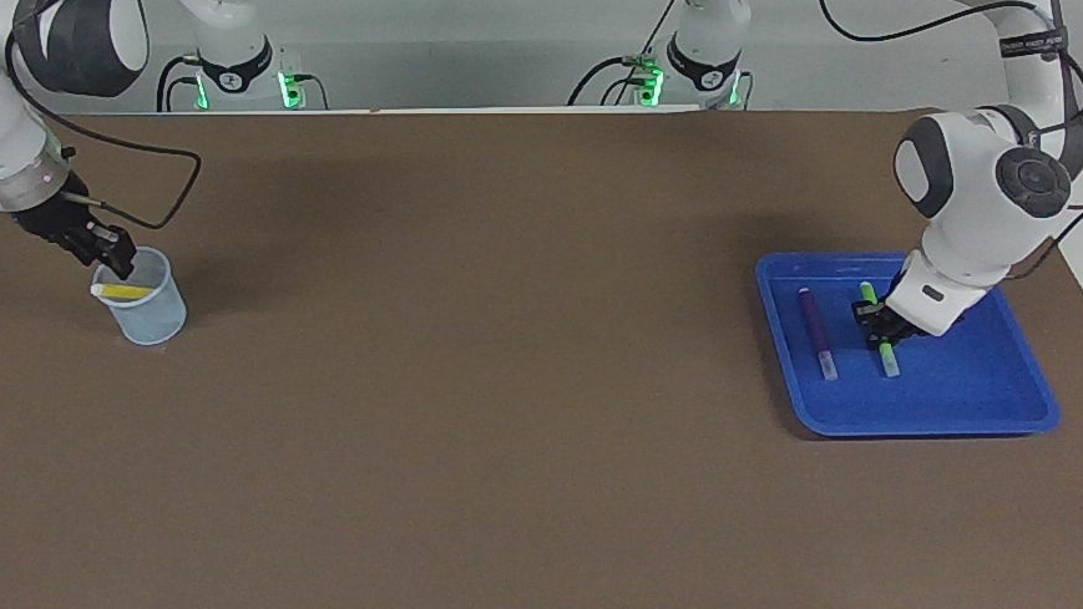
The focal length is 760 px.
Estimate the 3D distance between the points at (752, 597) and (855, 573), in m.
0.121
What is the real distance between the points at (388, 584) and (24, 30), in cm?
64.6
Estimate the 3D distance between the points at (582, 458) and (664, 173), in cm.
48.1
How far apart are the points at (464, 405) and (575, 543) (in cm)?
20.8
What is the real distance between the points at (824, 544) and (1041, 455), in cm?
31.1
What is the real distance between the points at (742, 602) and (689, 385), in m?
0.256
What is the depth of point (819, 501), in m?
0.882
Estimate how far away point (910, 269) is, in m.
0.824
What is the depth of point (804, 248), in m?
1.083
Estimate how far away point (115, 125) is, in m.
1.212
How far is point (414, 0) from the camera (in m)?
1.803
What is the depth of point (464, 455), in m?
0.913
